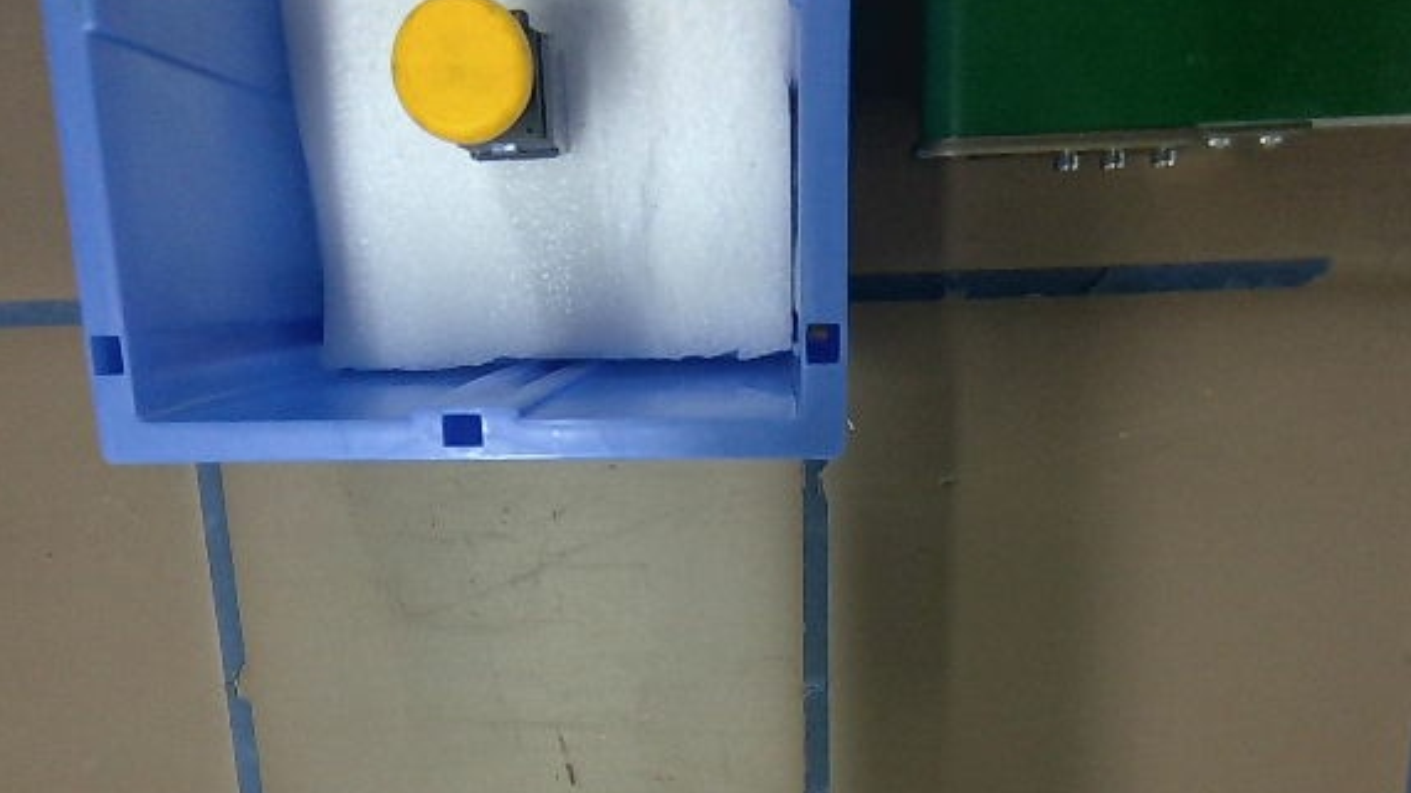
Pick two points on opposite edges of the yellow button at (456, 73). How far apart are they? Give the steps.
Physical size ≈ 3.8 cm
Opposite edges: (413, 117), (513, 17)
Size in the image = √((513 - 413)² + (117 - 17)²) = 141 px
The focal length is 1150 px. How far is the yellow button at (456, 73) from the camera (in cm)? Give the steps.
Depth = focal length × physical size / size in the image = 1150 × 3.8 / 141 = 31.0 cm
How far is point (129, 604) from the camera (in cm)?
46.8
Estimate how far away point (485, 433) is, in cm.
30.2
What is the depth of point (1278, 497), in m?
0.430
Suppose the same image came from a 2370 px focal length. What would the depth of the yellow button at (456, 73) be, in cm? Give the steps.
Depth = focal length × physical size / size in the image = 2370 × 3.8 / 141 = 63.9 cm
